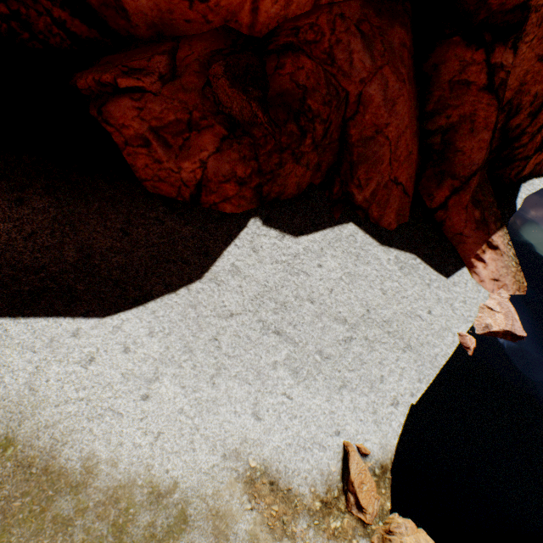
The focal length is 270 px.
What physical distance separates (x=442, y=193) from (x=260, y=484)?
13.1m

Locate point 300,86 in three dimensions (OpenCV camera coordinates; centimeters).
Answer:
(92, -582, 856)

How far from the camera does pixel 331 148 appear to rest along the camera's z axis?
977 centimetres

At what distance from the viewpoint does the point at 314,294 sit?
28.0 feet

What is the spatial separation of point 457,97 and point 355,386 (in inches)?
501

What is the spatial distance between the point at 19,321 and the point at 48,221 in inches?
107

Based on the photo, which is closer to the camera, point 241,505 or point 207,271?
point 241,505

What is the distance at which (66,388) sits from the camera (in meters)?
5.76

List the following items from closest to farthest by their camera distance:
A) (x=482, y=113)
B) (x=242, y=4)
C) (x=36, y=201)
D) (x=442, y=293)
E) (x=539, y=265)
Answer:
1. (x=36, y=201)
2. (x=242, y=4)
3. (x=442, y=293)
4. (x=482, y=113)
5. (x=539, y=265)

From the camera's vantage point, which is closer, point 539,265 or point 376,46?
point 376,46

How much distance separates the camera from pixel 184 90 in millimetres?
8000

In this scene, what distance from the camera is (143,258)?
7.59m

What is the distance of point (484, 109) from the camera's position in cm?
1178

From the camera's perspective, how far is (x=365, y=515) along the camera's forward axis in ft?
21.4

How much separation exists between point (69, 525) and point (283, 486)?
408 cm

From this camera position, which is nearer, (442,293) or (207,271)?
(207,271)

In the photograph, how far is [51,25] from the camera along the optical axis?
912 cm

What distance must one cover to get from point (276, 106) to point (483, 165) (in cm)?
1067

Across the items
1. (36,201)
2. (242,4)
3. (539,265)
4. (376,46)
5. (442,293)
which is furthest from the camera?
(539,265)

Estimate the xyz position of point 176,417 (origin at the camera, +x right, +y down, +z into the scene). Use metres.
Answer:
(-2.13, 3.27, 6.06)

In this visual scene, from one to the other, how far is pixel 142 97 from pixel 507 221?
20674mm

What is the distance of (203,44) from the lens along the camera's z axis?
887 cm

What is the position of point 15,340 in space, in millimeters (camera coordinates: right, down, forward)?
(-5686, 1537, 6035)
